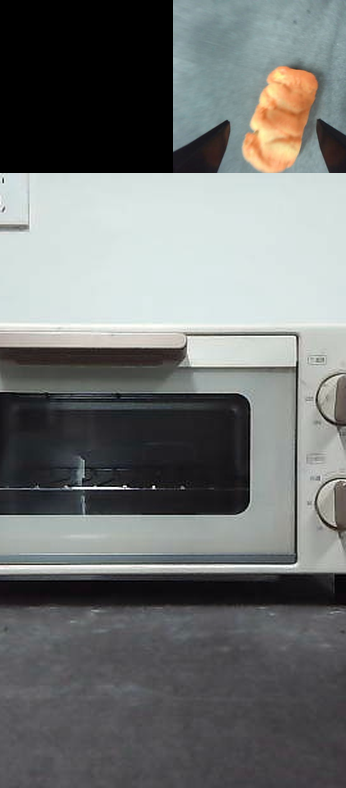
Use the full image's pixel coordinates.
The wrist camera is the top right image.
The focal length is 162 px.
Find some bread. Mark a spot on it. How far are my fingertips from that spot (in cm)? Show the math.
Where the fingertips would meet: at (274, 125), depth ≈ 12.3 cm
Bread: at (280, 119), depth ≈ 16.0 cm
Forward = object depth - fingertip depth = 16.0 - 12.3 = 3.7 cm
Right of the fingertips ≈ 0.7 cm
Down from the fingertips ≈ 0.3 cm
Distance = √(forward² + right² + down²) = √(3.7² + 0.7² + 0.3²) = 3.8 cm
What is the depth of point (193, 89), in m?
0.233
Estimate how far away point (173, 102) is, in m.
0.236
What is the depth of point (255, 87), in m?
0.212
